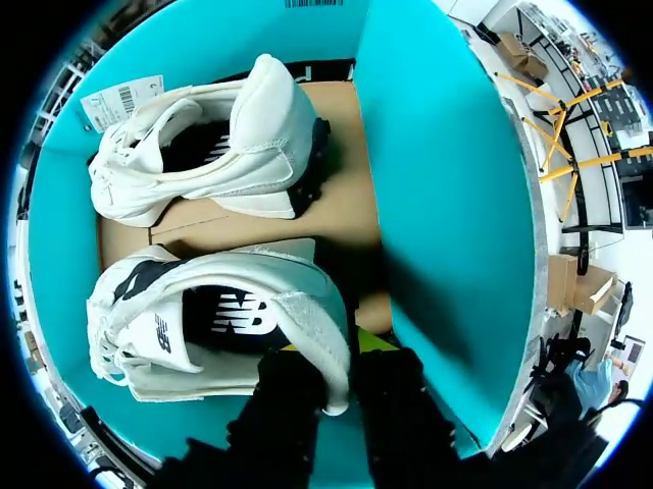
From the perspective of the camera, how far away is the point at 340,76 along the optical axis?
0.171 m

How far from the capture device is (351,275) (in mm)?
191

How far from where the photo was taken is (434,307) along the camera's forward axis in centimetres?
10.9

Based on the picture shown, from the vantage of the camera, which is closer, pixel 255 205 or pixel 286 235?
pixel 255 205

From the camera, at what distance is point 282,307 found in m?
0.077

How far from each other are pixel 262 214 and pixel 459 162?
151 mm

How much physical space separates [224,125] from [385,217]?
0.155m

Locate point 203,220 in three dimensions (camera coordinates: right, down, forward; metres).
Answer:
(-0.136, -0.030, 0.178)

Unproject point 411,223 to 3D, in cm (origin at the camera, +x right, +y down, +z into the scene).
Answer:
(4.3, -1.7, 12.6)

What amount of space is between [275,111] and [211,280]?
7.9 cm

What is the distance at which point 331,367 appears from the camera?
2.94 inches

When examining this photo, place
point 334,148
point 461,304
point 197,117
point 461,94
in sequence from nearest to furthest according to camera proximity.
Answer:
point 461,94 < point 461,304 < point 197,117 < point 334,148

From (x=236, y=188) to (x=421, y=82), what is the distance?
119 mm

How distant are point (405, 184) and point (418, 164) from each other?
0.023m

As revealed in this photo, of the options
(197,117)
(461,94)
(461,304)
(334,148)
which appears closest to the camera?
(461,94)

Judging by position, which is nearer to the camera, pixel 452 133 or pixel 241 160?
pixel 452 133

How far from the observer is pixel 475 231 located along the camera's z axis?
69 millimetres

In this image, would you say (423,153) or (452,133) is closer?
(452,133)

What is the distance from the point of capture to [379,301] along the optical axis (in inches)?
7.63

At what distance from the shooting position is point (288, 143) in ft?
0.312

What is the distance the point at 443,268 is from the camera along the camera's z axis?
0.097 metres

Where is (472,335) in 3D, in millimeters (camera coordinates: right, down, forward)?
(56, 37, 74)

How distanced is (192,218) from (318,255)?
0.136m
